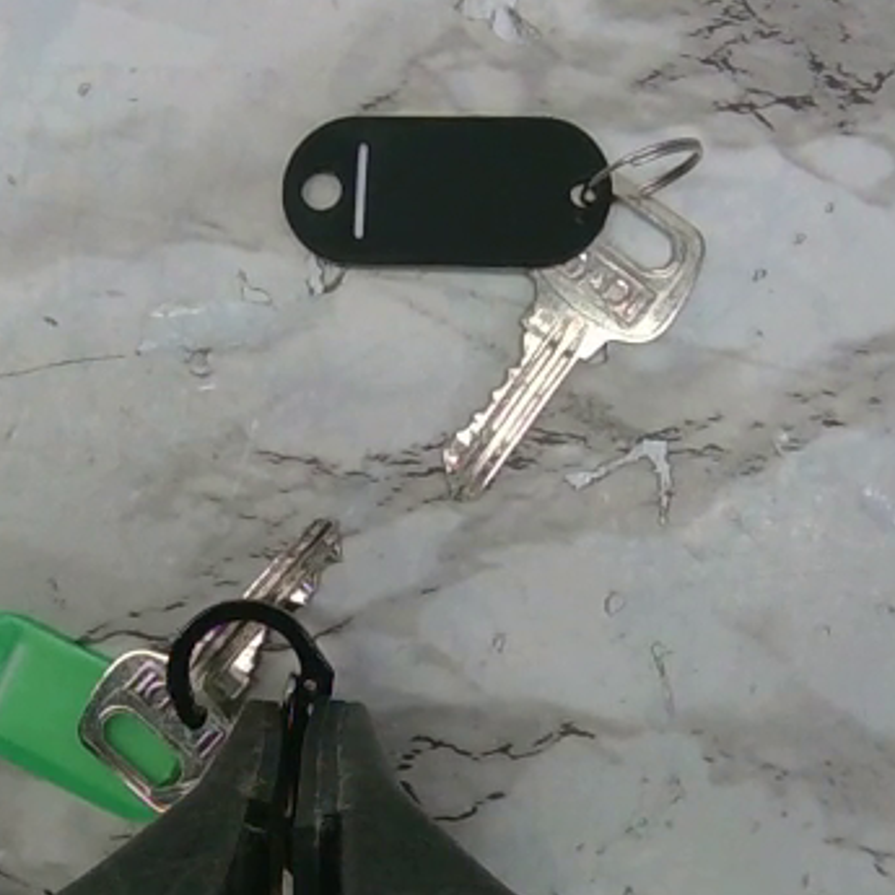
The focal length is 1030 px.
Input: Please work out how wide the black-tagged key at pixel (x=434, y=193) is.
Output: 22 millimetres
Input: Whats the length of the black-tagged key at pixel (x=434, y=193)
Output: 45 millimetres
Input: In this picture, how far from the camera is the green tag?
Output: 165 millimetres
